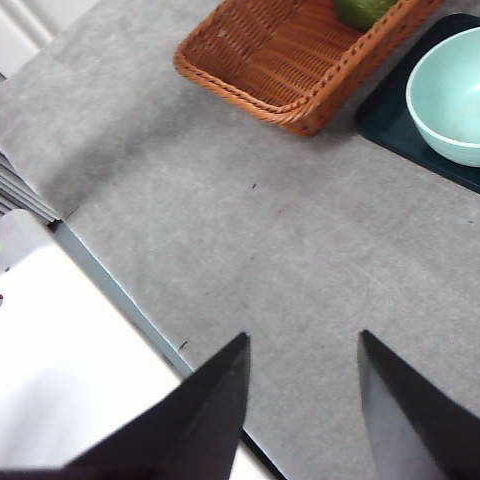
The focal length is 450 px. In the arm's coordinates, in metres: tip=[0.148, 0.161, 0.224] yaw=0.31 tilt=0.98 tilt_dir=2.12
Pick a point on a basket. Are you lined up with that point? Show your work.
Basket: pixel (281, 59)
Going straight down, the gripper lands at: (410, 450)
Error right in the image ~ -0.085 m
Error up in the image ~ 0.386 m
Image right, in the arm's axes = (cos(yaw), sin(yaw)) = (cos(0.31), sin(0.31)) = (0.952, 0.305)
Image up, in the arm's axes = (-sin(yaw), cos(yaw)) = (-0.305, 0.952)
Move = error right * image right + error up * image up = -0.085 * (0.952, 0.305) + 0.386 * (-0.305, 0.952) = (-0.199, 0.342) m
New position = tip + move = (0.148, 0.161) + (-0.199, 0.342) = (-0.051, 0.503) m
Length of the move = sqrt((-0.199)**2 + 0.342**2) = 0.396 m
Lined up (within 0.02 m)? 0.396 >= 0.02, so no
